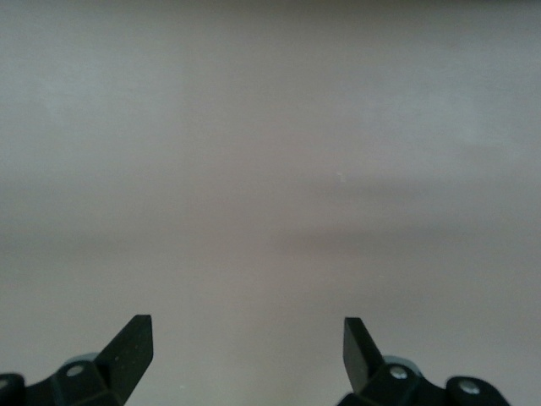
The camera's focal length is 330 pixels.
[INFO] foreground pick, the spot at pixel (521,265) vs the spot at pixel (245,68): spot at pixel (245,68)
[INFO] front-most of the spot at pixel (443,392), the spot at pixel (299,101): spot at pixel (443,392)
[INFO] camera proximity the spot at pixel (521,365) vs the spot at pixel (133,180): spot at pixel (133,180)
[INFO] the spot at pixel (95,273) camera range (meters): 0.554
